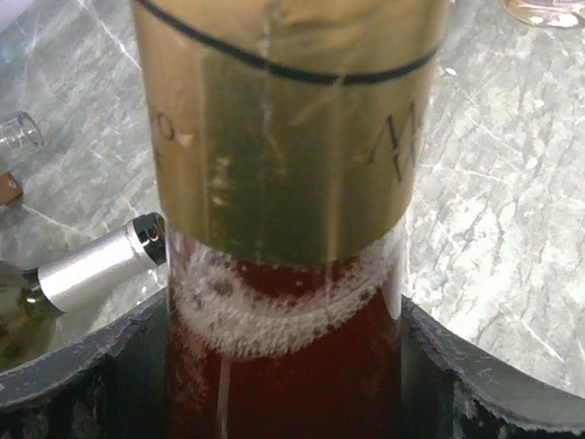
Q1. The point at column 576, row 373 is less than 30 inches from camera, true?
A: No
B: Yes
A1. B: Yes

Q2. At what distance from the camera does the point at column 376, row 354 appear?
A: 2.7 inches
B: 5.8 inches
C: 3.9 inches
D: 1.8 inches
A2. C: 3.9 inches

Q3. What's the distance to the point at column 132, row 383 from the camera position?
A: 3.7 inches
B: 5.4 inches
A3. A: 3.7 inches

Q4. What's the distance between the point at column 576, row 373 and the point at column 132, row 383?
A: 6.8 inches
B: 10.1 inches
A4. B: 10.1 inches

